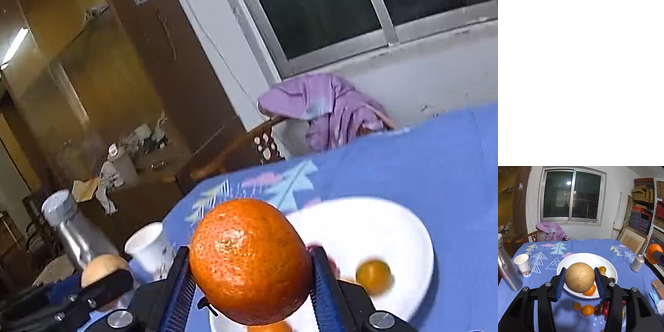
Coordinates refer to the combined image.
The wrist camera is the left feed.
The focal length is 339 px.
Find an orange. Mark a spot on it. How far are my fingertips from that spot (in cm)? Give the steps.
Where the fingertips would meet: at (256, 263), depth ≈ 12.9 cm
Orange: at (251, 260), depth ≈ 10.2 cm
Ahead = object depth − fingertip depth = 10.2 − 12.9 = -2.7 cm
Right of the fingertips ≈ -0.2 cm
Down from the fingertips ≈ -0.8 cm
Straight-line distance = √(ahead² + right² + down²) = √((-2.7)² + (-0.2)² + (-0.8)²) = 2.8 cm
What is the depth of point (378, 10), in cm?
123.1
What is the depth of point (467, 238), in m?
0.32
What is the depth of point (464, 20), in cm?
109.3
